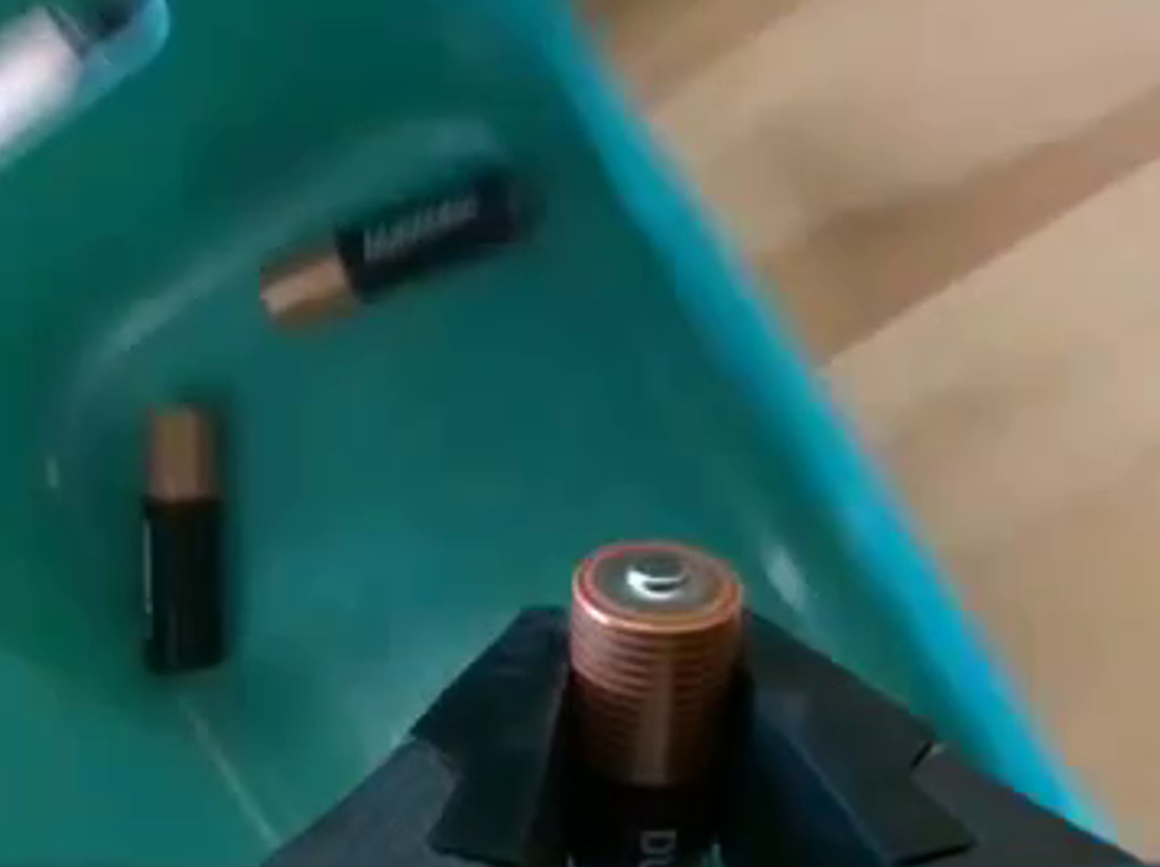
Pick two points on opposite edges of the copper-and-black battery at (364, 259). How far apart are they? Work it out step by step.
Physical size ~ 4.9 cm
Endpoints: (263, 303), (514, 195)
Apparent size = sqrt((514 - 263)**2 + (303 - 195)**2) = 273 px
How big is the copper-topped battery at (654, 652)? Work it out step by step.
Physical size ~ 2.0 cm
Endpoints: (645, 783), (662, 544)
Apparent size = sqrt((662 - 645)**2 + (783 - 544)**2) = 240 px
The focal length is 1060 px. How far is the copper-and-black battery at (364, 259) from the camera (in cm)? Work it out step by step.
Distance from the camera = focal length * physical size / apparent size = 1060 * 4.9 / 273 = 19.0 cm
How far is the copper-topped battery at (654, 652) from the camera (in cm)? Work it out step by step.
Distance from the camera = focal length * physical size / apparent size = 1060 * 2.0 / 240 = 8.8 cm
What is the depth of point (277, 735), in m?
0.20
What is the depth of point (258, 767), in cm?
20.5
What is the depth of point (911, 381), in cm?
18.9
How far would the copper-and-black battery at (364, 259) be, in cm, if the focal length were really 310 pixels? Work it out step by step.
Distance from the camera = focal length * physical size / apparent size = 310 * 4.9 / 273 = 5.6 cm
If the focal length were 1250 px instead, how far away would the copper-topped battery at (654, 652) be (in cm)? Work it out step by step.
Distance from the camera = focal length * physical size / apparent size = 1250 * 2.0 / 240 = 10.4 cm
